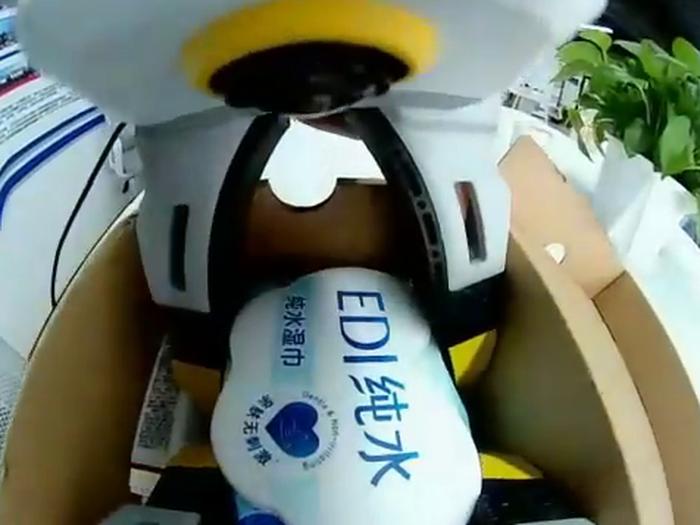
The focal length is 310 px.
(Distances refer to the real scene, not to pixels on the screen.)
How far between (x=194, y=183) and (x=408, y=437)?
8.5 centimetres

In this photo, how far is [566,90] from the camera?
4.324 metres

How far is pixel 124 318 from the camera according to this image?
10.4cm

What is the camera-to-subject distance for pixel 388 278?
11.8 cm

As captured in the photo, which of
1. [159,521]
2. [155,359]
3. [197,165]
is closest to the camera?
[159,521]

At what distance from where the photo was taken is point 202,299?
85 mm

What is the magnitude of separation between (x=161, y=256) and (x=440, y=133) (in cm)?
8.4

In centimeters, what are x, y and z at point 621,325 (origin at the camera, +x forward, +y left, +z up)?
(15.1, -18.8, -3.6)

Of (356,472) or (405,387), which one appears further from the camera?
(405,387)

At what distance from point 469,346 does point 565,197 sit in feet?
0.343

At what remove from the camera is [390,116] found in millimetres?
69

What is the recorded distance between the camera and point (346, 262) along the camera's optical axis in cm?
14.1

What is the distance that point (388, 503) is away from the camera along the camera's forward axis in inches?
2.11

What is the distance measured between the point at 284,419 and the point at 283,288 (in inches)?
2.02

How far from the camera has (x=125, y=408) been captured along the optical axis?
0.094 metres

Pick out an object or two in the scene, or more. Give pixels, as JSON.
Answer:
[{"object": "box walls", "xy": [63, 409]}, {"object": "leafy green plant", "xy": [659, 115]}]

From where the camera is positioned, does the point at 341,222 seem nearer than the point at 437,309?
No

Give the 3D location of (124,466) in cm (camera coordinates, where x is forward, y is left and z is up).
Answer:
(8.1, 9.5, -7.9)
